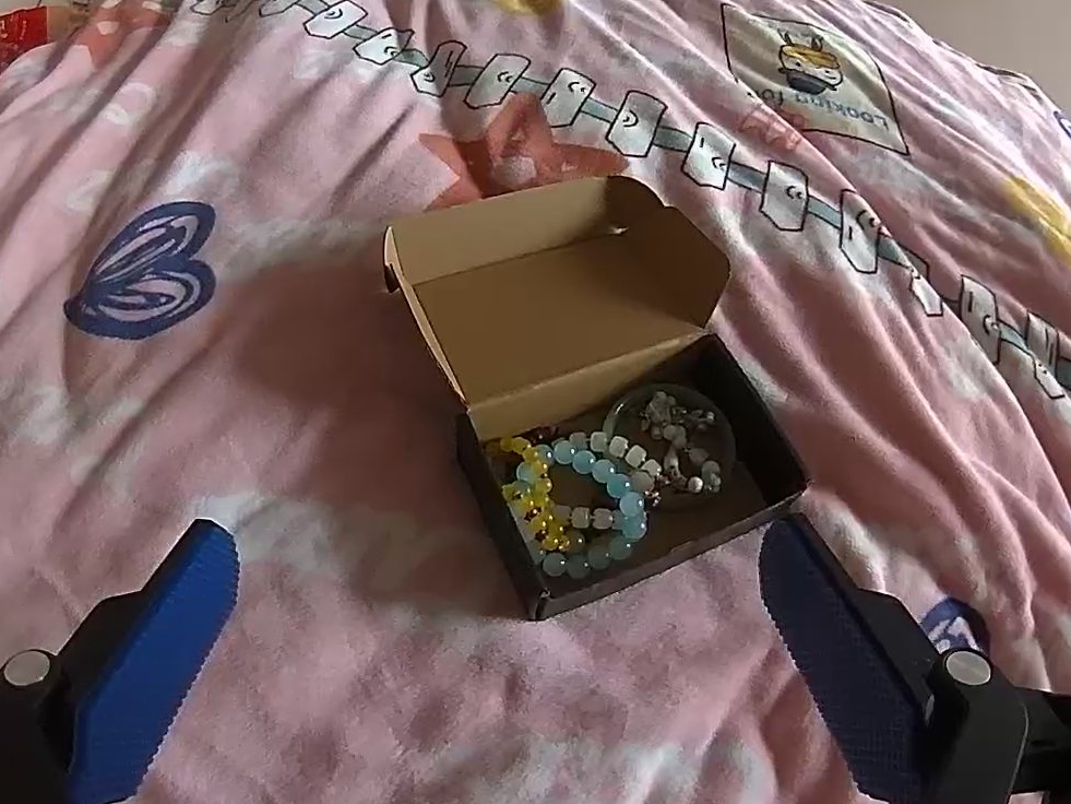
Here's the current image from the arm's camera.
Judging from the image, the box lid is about one hundred seventy-four millimetres long.
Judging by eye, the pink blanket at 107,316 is three hundred seventy-five millimetres from the camera.
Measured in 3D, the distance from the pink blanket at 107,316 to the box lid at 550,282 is two hundred seventy-nine millimetres.
